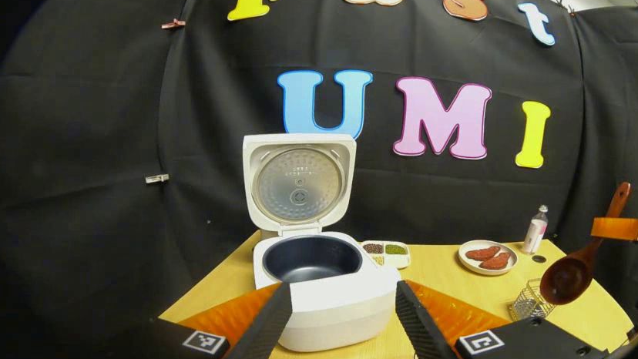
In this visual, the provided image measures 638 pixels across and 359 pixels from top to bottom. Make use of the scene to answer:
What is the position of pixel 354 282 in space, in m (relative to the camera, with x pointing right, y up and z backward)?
(0.050, -0.174, -0.335)

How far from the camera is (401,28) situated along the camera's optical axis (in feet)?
2.20

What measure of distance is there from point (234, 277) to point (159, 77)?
895 millimetres

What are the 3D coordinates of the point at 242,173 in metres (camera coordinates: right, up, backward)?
(-0.284, 0.023, -0.879)

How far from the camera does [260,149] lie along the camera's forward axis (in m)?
0.46

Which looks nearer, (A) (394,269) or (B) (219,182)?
(A) (394,269)

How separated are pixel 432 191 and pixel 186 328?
84.9cm

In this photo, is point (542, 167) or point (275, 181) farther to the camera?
point (542, 167)

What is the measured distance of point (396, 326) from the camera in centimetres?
38.6

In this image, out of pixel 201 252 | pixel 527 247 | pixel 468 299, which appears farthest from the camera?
pixel 201 252

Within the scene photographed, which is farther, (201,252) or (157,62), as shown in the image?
(201,252)

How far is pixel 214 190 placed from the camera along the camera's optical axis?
90.9cm

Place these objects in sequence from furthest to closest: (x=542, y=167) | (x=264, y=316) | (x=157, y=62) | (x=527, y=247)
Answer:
1. (x=157, y=62)
2. (x=542, y=167)
3. (x=527, y=247)
4. (x=264, y=316)

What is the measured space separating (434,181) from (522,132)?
406mm

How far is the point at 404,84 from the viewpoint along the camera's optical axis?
72.1 centimetres

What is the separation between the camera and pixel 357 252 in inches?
18.97

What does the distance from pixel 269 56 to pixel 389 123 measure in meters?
0.50

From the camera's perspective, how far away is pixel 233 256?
0.68 m

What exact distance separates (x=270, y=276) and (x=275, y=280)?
0.57 inches

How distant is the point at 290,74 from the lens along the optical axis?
2.511ft

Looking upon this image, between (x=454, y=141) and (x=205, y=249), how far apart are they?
109.9 centimetres

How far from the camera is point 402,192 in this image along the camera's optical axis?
818mm

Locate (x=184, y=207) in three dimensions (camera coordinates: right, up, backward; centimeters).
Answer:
(-56.1, -13.4, -91.3)
